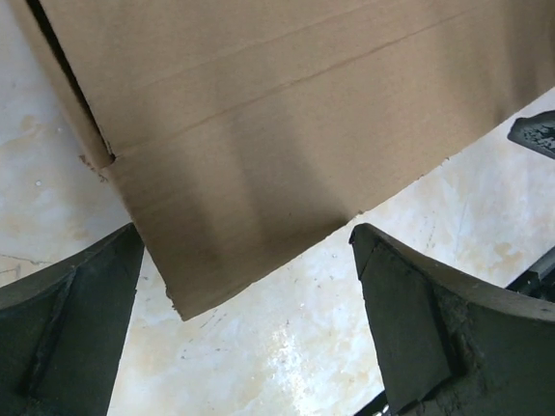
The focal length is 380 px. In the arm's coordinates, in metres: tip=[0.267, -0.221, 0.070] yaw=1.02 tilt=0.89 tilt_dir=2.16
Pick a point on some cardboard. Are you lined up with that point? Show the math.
Cardboard: pixel (268, 93)
Where the gripper would land if it went straight down: (253, 234)
Error right in the image ≈ -0.001 m
Error up in the image ≈ 0.053 m
Image right, in the arm's axes = (cos(yaw), sin(yaw)) = (cos(1.02), sin(1.02)) = (0.523, 0.852)
Image up, in the arm's axes = (-sin(yaw), cos(yaw)) = (-0.852, 0.523)
Move = error right × image right + error up × image up = -0.001 × (0.523, 0.852) + 0.053 × (-0.852, 0.523) = (-0.046, 0.027) m
Target = tip + move = (0.267, -0.221) + (-0.046, 0.027) = (0.221, -0.194) m
Length of the move = √((-0.046)² + 0.027²) = 0.053 m
Lined up (within 0.02 m)? 0.053 ≥ 0.02, so no
